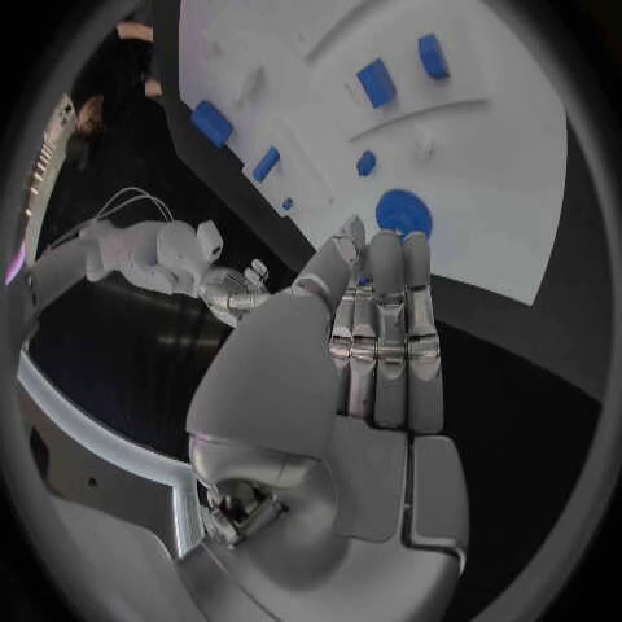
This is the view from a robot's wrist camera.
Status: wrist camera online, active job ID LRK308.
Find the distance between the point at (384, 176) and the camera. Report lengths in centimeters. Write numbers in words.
Fourteen centimetres.
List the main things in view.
A grey robotic hand, a second robot hand and arm, a white board, and several blue pieces are in view.
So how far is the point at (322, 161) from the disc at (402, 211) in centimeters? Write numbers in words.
Ten centimetres.
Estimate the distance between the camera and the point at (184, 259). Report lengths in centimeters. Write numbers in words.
Twenty-five centimetres.
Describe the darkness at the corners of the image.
Black, from heavy circular vignetting
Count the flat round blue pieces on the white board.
There is one flat round blue piece on the board.
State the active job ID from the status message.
LRK308
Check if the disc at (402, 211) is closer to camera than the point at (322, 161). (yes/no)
Yes.
